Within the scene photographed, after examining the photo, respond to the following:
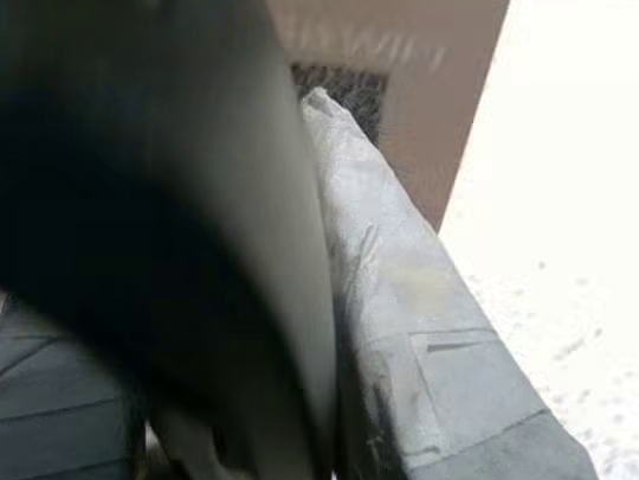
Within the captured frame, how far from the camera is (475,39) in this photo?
262 millimetres

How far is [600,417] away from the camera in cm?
31.8

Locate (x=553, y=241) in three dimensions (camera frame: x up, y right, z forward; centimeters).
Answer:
(0.0, 9.7, 35.9)

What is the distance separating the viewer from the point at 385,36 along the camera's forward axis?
0.265 m

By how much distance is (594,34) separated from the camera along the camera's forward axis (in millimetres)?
430

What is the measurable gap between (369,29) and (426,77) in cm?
3.0

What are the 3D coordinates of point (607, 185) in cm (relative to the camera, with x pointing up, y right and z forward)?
(2.5, 12.5, 37.6)

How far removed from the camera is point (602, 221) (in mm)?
366

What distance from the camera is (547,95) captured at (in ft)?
1.331

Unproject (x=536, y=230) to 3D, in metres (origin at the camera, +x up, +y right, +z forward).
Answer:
(0.005, 0.091, 0.362)

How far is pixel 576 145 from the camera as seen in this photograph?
389mm

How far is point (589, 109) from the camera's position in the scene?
0.401 m

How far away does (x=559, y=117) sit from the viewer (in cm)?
39.8
